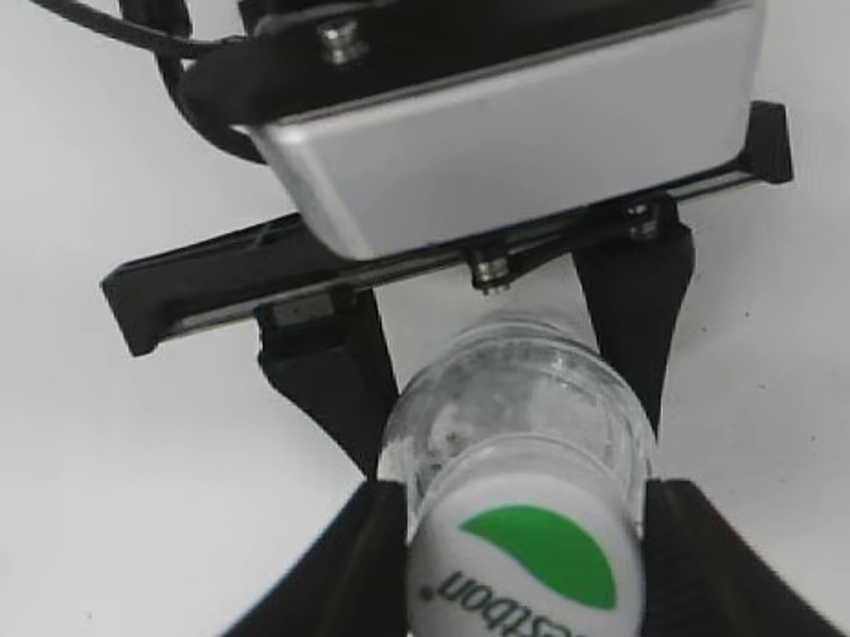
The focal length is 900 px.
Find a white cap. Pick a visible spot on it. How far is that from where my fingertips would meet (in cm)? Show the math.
Where the fingertips would meet: pixel (528, 550), depth ≈ 12.1 cm
White cap: pixel (525, 564), depth ≈ 11.1 cm
Ahead = object depth - fingertip depth = 11.1 - 12.1 = -1.0 cm
Right of the fingertips ≈ 0.0 cm
Down from the fingertips ≈ 0.0 cm
Distance = √(ahead² + right² + down²) = √((-1.0)² + 0.0² + 0.0²) = 1.0 cm
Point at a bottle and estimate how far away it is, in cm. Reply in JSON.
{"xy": [518, 441], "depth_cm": 11.9}
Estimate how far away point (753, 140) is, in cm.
21.5
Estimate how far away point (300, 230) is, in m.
0.20
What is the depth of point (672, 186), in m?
0.21
